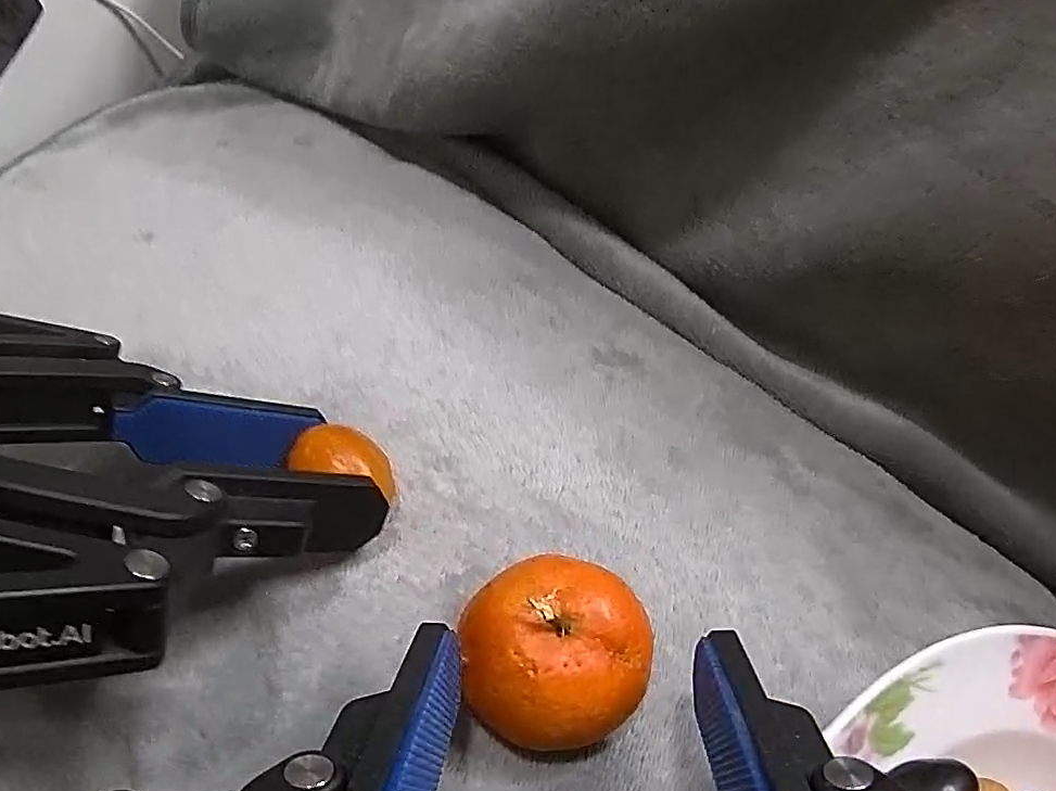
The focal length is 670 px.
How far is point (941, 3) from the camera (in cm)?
11.9
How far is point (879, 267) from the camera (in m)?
0.175
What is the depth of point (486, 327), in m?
0.211
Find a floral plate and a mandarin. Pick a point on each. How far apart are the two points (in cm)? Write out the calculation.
Floral plate: at (1055, 692), depth: about 13.6 cm
Mandarin: at (556, 654), depth: about 12.3 cm
Difference across the image: about 13.4 cm
Depth difference = 13.6 - 12.3 = 1.3 cm
Total distance = sqrt(difference across the image^2 + depth difference^2) = sqrt(13.4^2 + 1.3^2) = 13.5 cm
